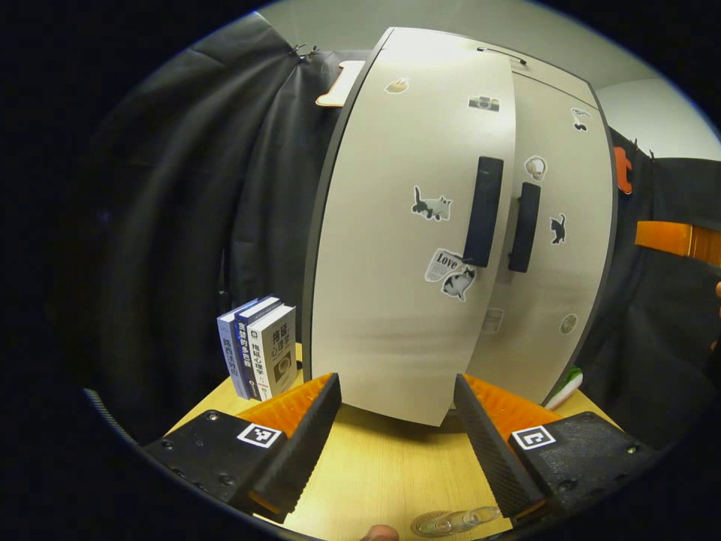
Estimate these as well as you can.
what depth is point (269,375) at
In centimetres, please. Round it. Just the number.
45

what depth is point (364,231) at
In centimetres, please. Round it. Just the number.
30

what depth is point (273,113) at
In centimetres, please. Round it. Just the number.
65

